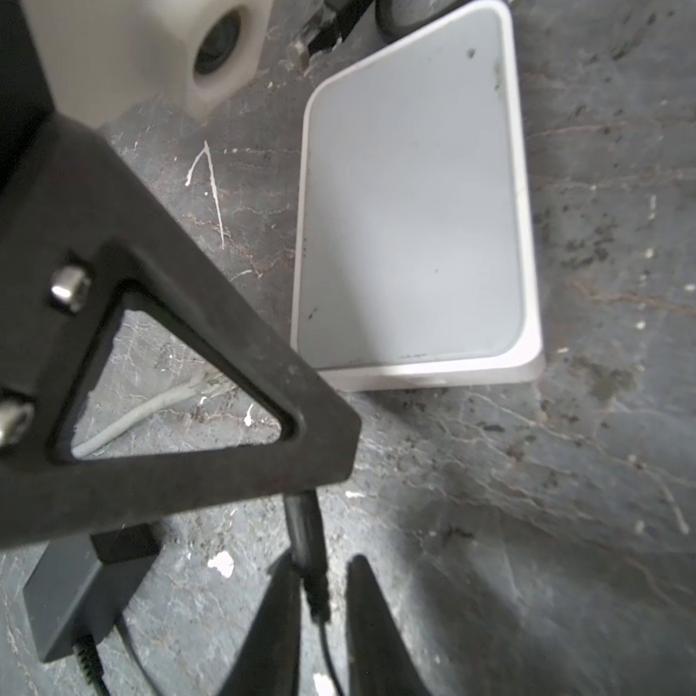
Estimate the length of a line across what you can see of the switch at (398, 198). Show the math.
Physical size ≈ 7.0 cm
Edges: (298, 205), (528, 189)
Size in pixels = √((528 - 298)² + (205 - 189)²) = 231 px
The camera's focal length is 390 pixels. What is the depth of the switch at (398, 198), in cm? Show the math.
Depth = focal length · physical size / size in pixels = 390 · 7.0 / 231 = 11.8 cm
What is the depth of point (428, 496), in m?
0.113
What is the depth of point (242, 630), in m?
0.135
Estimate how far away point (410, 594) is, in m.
0.110
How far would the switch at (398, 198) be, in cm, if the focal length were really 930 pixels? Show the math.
Depth = focal length · physical size / size in pixels = 930 · 7.0 / 231 = 28.2 cm
